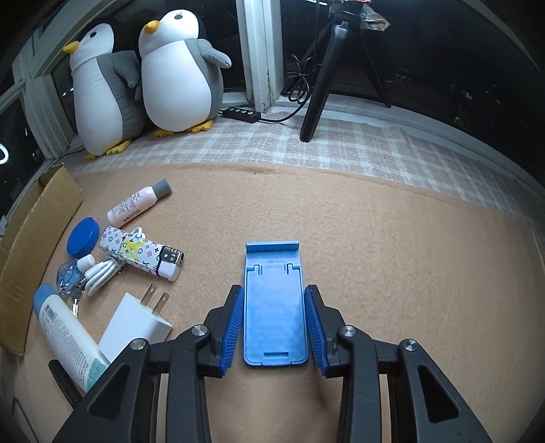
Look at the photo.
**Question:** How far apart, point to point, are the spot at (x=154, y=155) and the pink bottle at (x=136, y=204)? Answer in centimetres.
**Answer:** 12.4 cm

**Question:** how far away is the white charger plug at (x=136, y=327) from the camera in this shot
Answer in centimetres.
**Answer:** 9.6 cm

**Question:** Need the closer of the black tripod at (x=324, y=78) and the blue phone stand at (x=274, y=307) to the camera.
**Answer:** The blue phone stand

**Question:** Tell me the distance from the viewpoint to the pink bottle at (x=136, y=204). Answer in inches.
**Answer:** 6.6 in

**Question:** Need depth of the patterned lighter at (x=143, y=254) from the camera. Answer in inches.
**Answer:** 5.3 in

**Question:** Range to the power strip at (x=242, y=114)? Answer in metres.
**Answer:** 0.274 m

